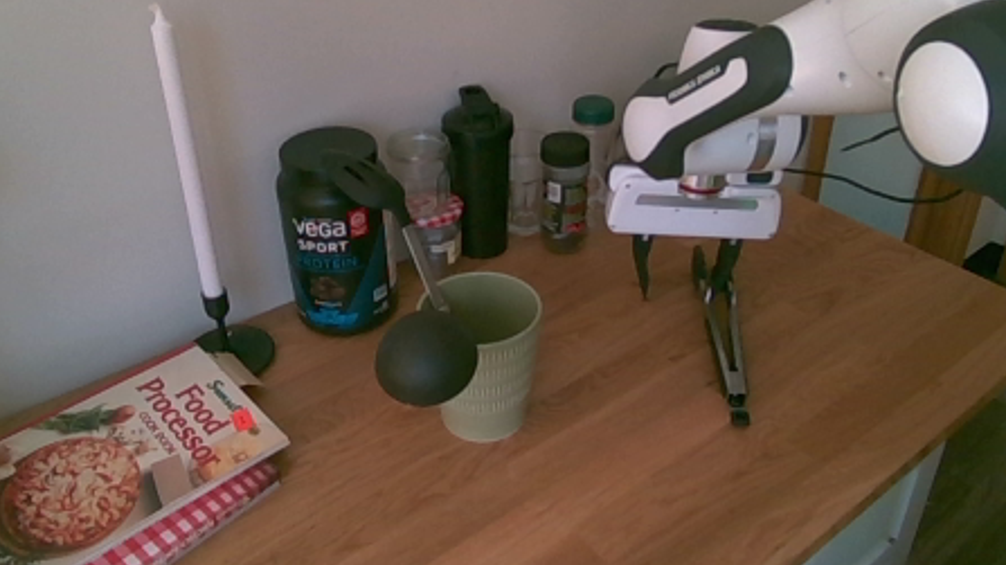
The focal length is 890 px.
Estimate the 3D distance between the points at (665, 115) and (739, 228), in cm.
27.4
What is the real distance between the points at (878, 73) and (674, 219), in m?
0.43
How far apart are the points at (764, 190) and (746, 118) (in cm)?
28.4
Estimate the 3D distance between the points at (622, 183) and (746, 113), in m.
0.29
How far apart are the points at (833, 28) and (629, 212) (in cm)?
41.3
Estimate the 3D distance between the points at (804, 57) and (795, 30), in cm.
2.4
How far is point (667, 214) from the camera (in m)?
1.02
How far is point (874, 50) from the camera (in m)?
0.60
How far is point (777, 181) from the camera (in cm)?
98.0
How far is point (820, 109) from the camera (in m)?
0.68
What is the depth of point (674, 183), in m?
1.00
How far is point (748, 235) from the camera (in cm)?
103.3
